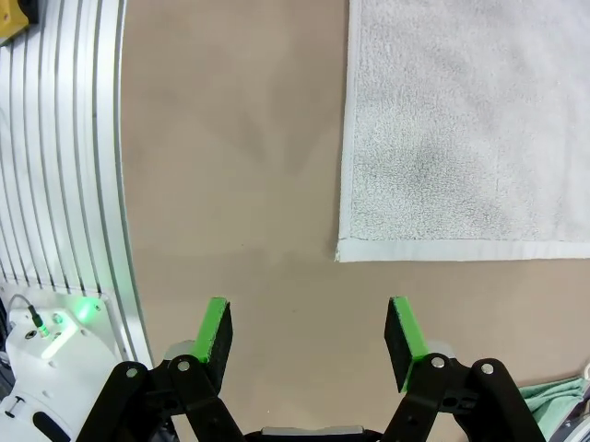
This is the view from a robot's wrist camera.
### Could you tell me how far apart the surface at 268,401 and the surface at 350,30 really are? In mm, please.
305 millimeters.

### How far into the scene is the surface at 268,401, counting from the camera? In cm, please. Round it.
28 centimeters.

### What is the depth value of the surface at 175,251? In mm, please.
224 millimeters.

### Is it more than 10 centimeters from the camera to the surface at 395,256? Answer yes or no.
Yes.

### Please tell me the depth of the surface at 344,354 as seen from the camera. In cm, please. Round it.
26 centimeters.

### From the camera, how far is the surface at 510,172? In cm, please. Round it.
20 centimeters.

